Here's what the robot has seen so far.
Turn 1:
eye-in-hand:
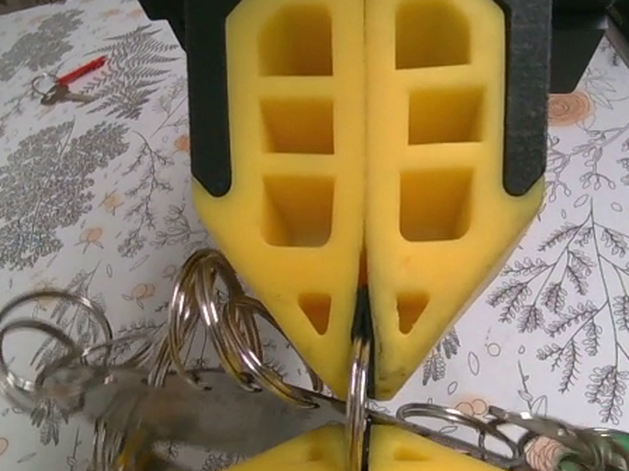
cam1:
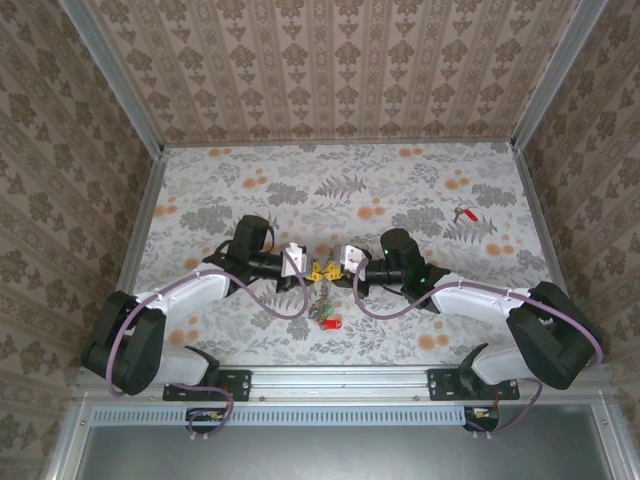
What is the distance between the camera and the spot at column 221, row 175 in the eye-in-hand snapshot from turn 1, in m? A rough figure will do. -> ~0.08 m
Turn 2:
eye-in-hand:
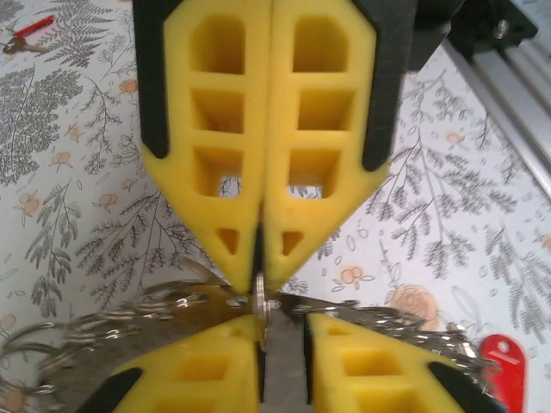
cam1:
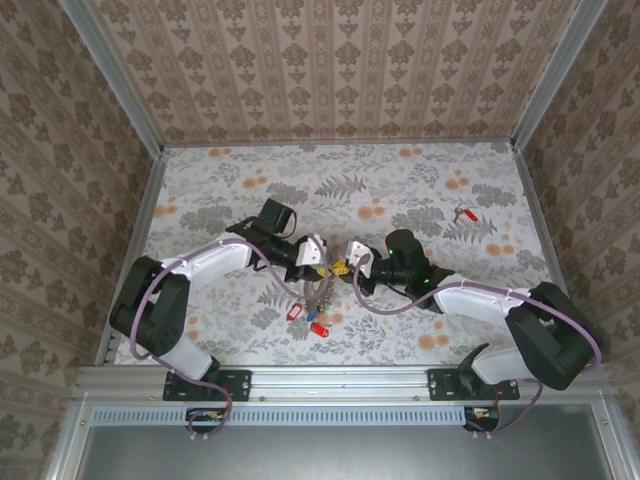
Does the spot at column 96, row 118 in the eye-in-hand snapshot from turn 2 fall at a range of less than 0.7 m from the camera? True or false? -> true
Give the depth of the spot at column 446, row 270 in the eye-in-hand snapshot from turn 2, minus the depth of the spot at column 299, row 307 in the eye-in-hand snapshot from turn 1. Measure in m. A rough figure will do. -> 0.13 m
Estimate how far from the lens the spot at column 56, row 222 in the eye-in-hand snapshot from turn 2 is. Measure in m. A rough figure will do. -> ~0.25 m
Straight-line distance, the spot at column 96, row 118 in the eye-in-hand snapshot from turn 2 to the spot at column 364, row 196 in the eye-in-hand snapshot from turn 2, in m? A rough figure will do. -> ~0.31 m
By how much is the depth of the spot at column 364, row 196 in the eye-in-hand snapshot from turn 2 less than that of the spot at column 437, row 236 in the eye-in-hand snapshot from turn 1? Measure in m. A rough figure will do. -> 0.02 m
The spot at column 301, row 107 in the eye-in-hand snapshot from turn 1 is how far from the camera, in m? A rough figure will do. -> ~0.08 m
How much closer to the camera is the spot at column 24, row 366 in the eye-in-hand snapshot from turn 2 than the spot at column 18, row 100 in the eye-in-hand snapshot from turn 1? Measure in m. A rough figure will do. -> 0.30 m
